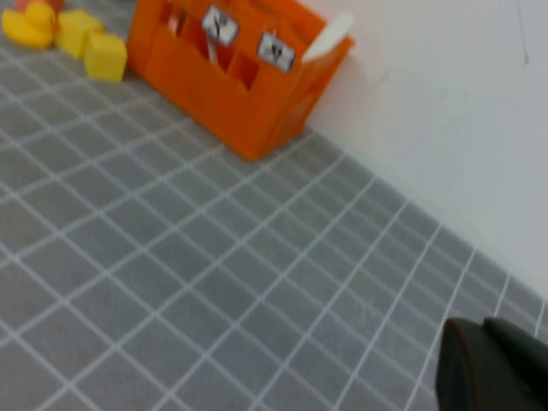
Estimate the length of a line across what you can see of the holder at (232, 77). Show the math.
Physical size: about 20.4 cm
Opposite edges: (145, 80), (330, 80)
Size in the image = 330 - 145 = 185 px
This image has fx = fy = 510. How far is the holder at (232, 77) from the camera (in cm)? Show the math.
Depth = focal length * physical size / size in the image = 510 * 20.4 / 185 = 56.2 cm
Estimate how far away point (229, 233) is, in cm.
46.5
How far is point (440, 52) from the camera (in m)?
0.550
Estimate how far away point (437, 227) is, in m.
0.620
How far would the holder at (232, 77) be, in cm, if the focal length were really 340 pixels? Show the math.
Depth = focal length * physical size / size in the image = 340 * 20.4 / 185 = 37.5 cm
